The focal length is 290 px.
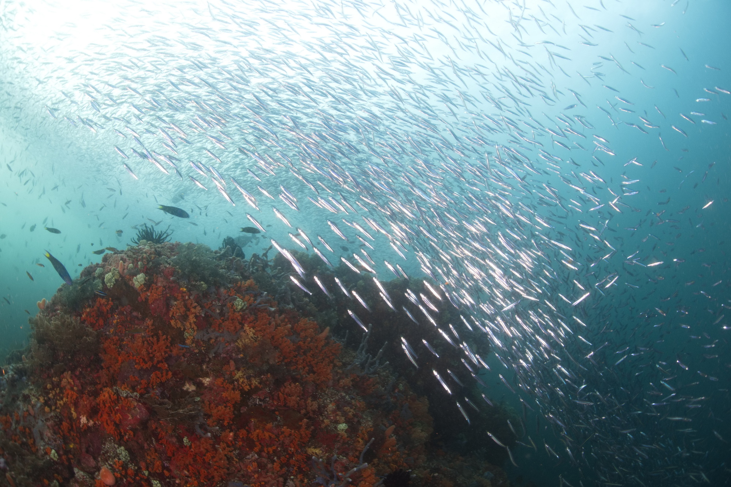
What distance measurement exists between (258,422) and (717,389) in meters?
56.8

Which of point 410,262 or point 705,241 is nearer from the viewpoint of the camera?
point 410,262

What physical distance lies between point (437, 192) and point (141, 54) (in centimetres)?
1904

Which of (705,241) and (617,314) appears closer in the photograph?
(617,314)

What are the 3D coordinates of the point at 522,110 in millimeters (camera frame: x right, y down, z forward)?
(7689, -6510, 14367)

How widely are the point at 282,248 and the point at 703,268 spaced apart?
85.7 metres

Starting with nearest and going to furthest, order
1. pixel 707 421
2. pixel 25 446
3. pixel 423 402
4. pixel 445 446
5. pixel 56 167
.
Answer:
pixel 25 446, pixel 423 402, pixel 445 446, pixel 707 421, pixel 56 167

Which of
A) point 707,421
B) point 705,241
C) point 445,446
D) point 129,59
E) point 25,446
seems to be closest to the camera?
point 25,446

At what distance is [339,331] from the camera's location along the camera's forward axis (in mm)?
7094

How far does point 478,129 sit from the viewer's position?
543 inches

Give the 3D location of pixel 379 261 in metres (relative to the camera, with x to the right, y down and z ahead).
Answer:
(1.84, 2.37, 38.53)

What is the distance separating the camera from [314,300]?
285 inches

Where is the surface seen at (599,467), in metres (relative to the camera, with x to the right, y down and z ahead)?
(9.51, 9.08, 11.94)

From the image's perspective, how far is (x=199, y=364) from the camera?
4.04 metres

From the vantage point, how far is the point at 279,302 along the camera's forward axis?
17.8ft

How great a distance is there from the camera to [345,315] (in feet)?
23.7

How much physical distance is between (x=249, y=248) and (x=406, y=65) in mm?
40535

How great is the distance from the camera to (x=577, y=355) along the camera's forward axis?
1520cm

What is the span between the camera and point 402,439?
191 inches

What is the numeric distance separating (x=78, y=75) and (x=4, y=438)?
2771 cm

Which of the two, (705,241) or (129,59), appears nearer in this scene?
(129,59)

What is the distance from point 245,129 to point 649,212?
25439 mm

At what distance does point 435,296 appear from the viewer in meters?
8.51
